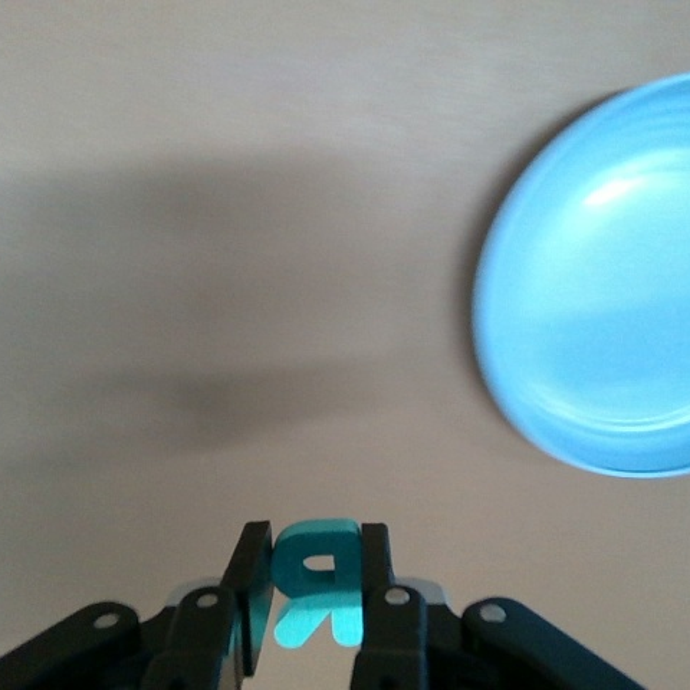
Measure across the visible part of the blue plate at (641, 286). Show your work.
Physical size ≈ 19.1 cm
Edge pixels: (641, 88), (641, 476)
Size in the image = 476 − 88 = 388 px
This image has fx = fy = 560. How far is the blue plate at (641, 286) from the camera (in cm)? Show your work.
Depth = focal length × physical size / size in the image = 560 × 19.1 / 388 = 27.6 cm
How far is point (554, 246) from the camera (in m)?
0.270
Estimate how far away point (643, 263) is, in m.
0.276
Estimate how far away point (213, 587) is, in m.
0.120
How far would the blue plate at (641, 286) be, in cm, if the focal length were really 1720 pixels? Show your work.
Depth = focal length × physical size / size in the image = 1720 × 19.1 / 388 = 84.7 cm
